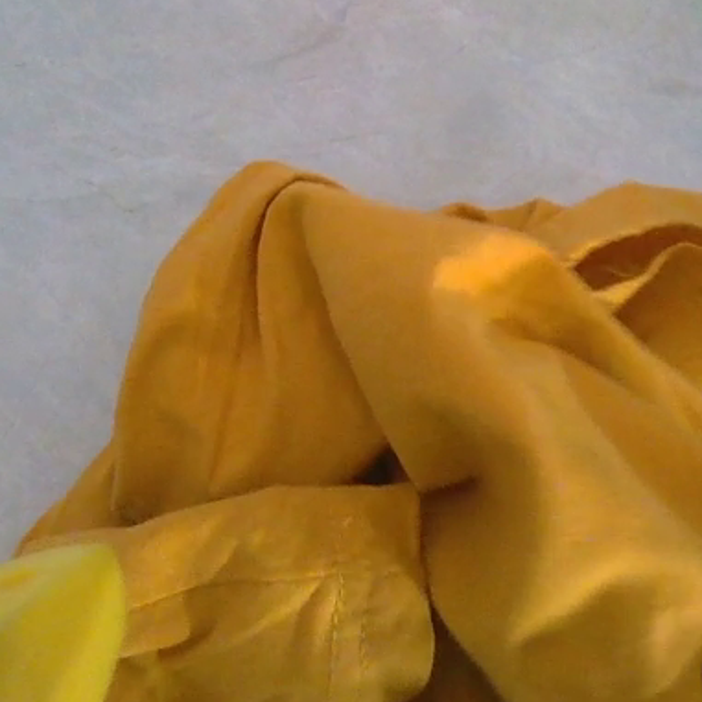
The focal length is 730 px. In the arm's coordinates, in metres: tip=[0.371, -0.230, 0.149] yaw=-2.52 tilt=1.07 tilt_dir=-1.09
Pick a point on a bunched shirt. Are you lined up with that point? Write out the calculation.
Bunched shirt: pixel (487, 472)
Spot straight below the gripper: (342, 683)
Gap right in the picture ≈ 0.029 m
Gap up in the picture ≈ 0.043 m
Picture right, in the arm's axes = (cos(yaw), sin(yaw)) = (cos(-2.52), sin(-2.52)) = (-0.813, -0.582)
Picture up, in the arm's axes = (-sin(yaw), cos(yaw)) = (0.582, -0.813)
Move = gap right × picture right + gap up × picture up = 0.029 × (-0.813, -0.582) + 0.043 × (0.582, -0.813) = (0.001, -0.052) m
New position = tip + move = (0.371, -0.230) + (0.001, -0.052) = (0.372, -0.282) m
Length of the move = √(0.001² + (-0.052)²) = 0.052 m
Lined up (within 0.02 m)? 0.052 ≥ 0.02, so no
